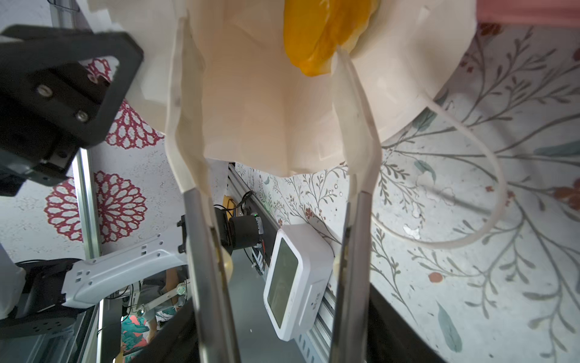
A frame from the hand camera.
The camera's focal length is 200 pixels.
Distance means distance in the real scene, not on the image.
| Euclidean distance the spot at pixel (497, 139) to the spot at pixel (505, 148) | 0.007 m |
| estimated depth of the spot at pixel (60, 191) | 0.508 m |
| camera depth of the spot at pixel (497, 139) | 0.128 m |
